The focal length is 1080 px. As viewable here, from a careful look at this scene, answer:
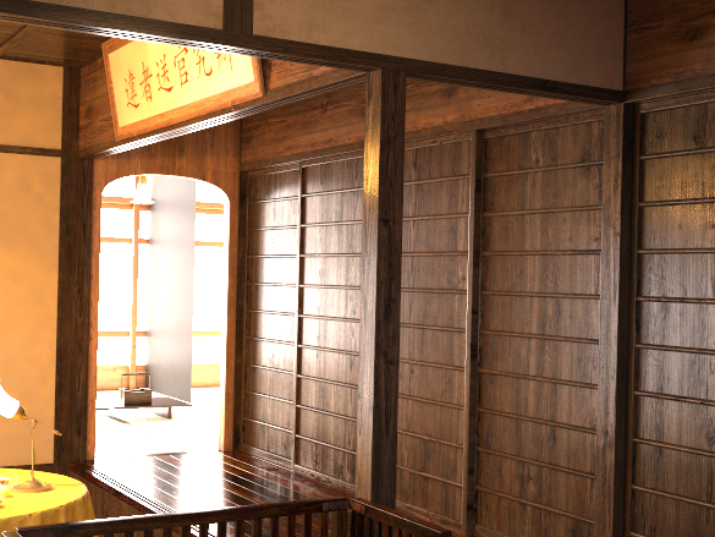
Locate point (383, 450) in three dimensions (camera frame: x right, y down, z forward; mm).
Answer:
(92, 648, 3845)

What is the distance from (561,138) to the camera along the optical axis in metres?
4.85

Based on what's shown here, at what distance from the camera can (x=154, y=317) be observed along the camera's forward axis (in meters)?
11.6

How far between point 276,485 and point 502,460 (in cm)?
186

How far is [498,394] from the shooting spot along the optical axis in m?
5.21

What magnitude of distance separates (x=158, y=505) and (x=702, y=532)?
3.04 m

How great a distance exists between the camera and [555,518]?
481 cm

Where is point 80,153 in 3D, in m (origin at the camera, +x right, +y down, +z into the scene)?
(-1.81, -0.75, 7.15)

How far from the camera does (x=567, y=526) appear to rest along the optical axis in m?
4.74

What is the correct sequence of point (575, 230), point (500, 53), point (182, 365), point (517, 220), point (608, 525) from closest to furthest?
point (500, 53)
point (608, 525)
point (575, 230)
point (517, 220)
point (182, 365)

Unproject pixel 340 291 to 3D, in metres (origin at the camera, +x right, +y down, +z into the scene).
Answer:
(-0.10, 0.14, 6.51)

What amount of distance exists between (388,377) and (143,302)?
41.9 ft

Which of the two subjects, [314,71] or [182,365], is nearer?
[314,71]

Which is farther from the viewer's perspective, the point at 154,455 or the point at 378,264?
the point at 154,455

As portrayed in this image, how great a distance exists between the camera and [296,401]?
694cm

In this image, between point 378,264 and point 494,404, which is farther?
point 494,404

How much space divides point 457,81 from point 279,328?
140 inches

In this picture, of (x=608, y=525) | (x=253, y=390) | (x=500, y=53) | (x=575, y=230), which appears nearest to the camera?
(x=500, y=53)

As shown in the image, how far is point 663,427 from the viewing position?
4266 mm

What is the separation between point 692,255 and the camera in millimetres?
4157

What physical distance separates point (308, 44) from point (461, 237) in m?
1.96

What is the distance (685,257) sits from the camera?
4.19 m

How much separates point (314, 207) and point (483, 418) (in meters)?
2.09
